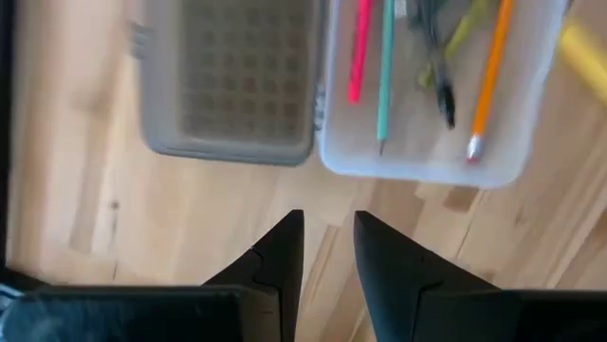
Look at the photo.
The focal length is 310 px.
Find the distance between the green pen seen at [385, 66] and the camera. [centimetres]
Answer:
The depth is 21.9 centimetres.
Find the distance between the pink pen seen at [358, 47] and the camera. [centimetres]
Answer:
The depth is 21.8 centimetres.
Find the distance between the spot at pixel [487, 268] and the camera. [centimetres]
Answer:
The depth is 24.4 centimetres.
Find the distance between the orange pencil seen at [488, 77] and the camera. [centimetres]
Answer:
The depth is 21.2 centimetres.
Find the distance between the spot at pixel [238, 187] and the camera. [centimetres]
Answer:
The depth is 26.2 centimetres.
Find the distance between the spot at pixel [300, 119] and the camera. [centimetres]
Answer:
The depth is 23.9 centimetres.
